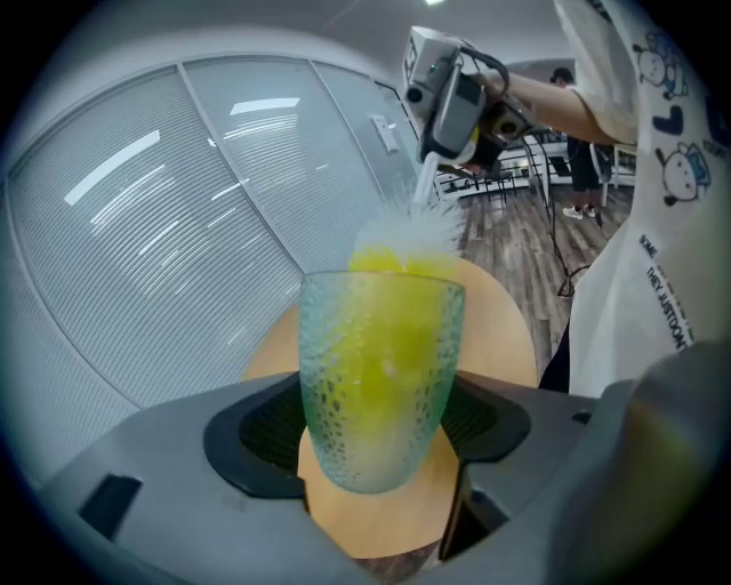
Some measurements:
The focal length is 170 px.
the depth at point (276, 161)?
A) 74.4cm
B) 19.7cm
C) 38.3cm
A) 74.4cm
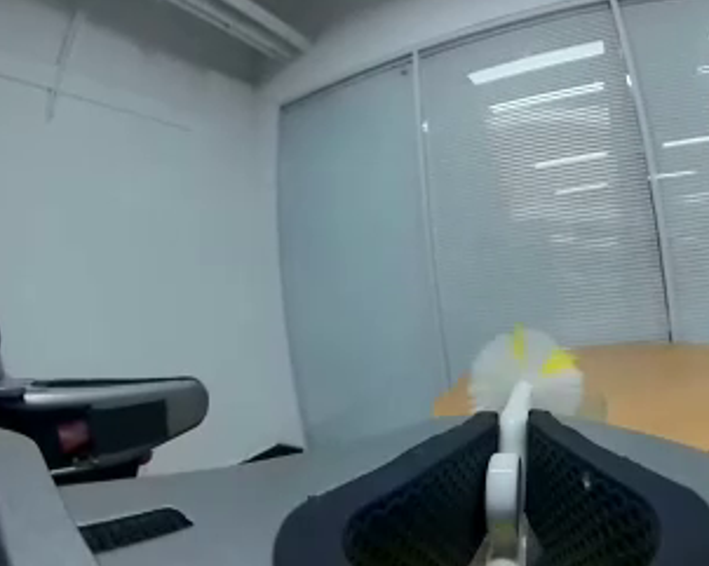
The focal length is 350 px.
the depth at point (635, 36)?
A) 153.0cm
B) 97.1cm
B) 97.1cm
